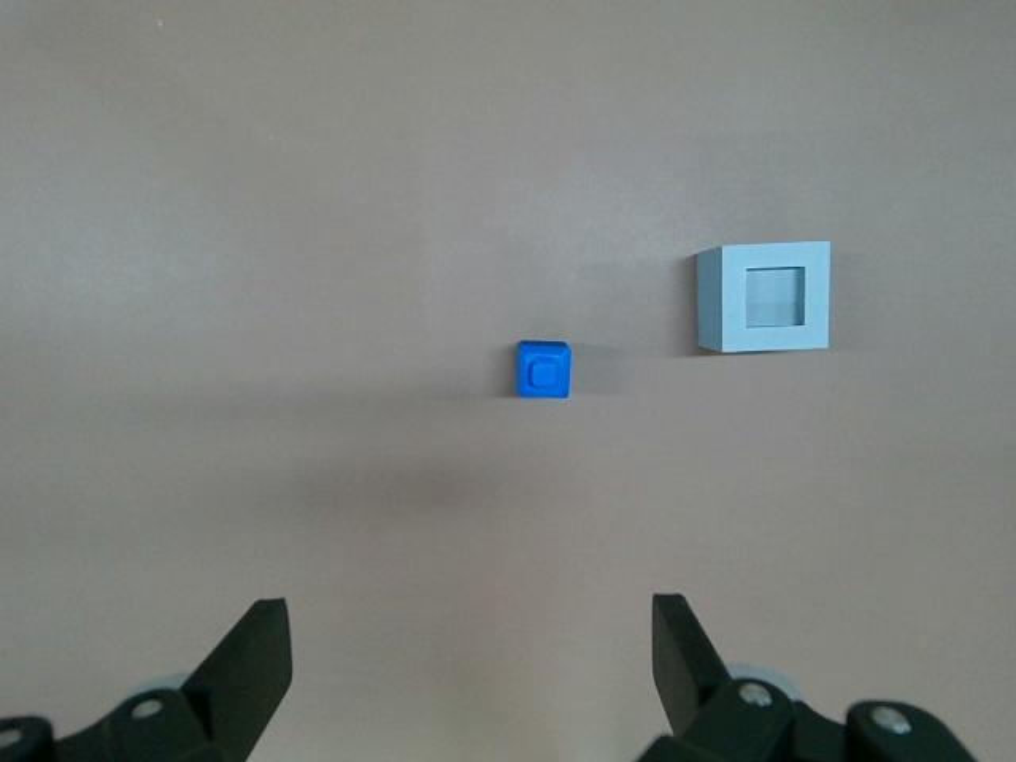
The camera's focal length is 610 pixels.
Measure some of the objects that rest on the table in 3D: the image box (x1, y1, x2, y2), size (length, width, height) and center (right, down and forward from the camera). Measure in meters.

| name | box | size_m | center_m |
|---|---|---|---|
| light blue box | [697, 241, 830, 352] | [0.097, 0.089, 0.081] | [0.224, -0.075, 0.552] |

